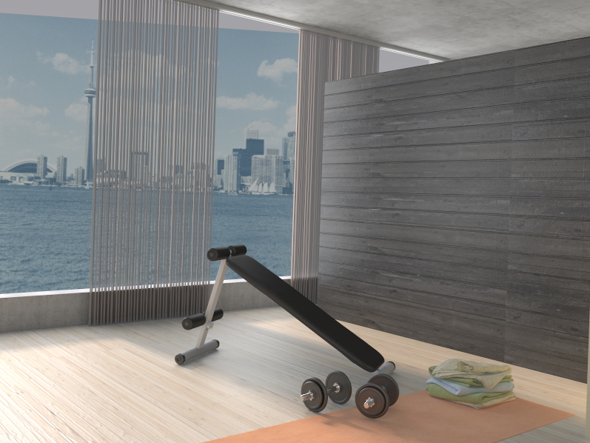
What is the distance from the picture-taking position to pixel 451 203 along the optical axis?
488cm

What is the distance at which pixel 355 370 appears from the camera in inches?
166

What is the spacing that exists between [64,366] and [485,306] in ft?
9.31

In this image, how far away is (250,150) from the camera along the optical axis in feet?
115

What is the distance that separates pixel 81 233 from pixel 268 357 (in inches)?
1239

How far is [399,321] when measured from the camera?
17.4 ft

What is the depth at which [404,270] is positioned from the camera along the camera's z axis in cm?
525

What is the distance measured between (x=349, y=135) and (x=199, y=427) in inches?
130

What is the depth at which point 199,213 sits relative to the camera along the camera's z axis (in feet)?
19.0

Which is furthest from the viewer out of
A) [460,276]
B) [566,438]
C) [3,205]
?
[3,205]

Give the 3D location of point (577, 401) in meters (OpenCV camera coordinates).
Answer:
(1.57, 1.00, 3.71)

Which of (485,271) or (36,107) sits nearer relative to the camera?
(485,271)

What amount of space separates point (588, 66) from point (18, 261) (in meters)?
33.7

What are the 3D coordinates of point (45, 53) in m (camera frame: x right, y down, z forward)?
(-12.78, -8.59, 33.30)

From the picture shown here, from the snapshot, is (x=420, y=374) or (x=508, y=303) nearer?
(x=420, y=374)

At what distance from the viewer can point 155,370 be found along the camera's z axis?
4047 millimetres

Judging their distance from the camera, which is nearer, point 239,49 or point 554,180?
point 554,180

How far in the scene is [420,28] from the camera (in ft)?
20.9

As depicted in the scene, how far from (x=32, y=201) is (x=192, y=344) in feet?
103

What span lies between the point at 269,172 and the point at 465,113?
3064 centimetres

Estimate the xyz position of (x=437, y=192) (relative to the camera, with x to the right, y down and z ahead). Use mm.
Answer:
(1084, -217, 4981)

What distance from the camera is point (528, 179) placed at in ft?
14.4

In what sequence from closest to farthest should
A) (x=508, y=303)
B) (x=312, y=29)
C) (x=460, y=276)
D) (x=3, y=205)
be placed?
(x=508, y=303) < (x=460, y=276) < (x=312, y=29) < (x=3, y=205)
